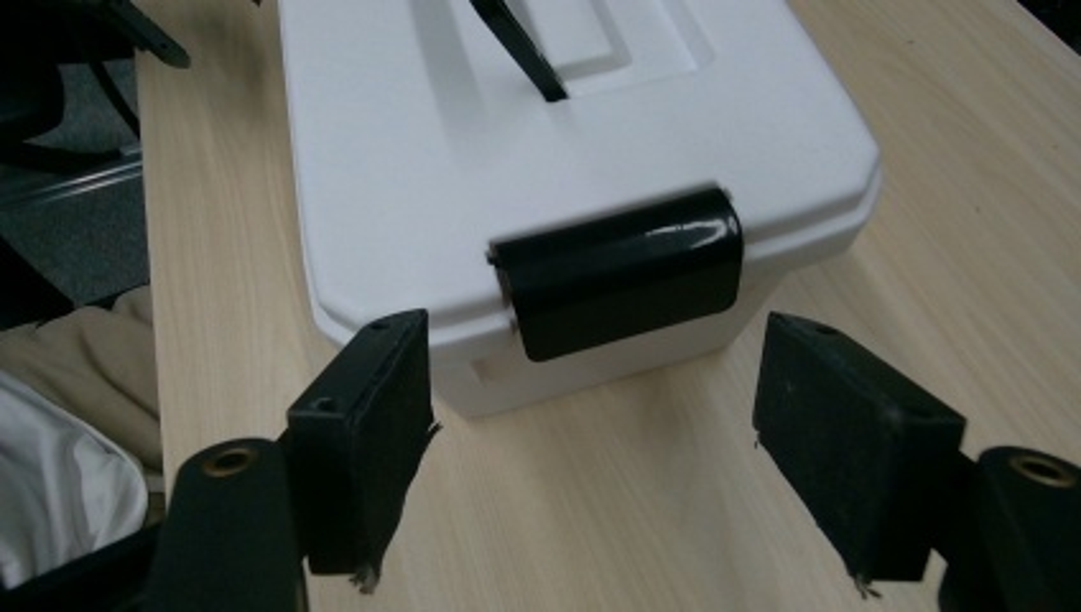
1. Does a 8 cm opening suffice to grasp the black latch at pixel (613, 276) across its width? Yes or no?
Yes.
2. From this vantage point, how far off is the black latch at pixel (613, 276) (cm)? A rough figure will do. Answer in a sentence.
The black latch at pixel (613, 276) has a depth from the camera of 15 cm.
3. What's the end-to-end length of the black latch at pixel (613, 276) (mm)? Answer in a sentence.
The true length of the black latch at pixel (613, 276), not its pixel size, is 66 mm.
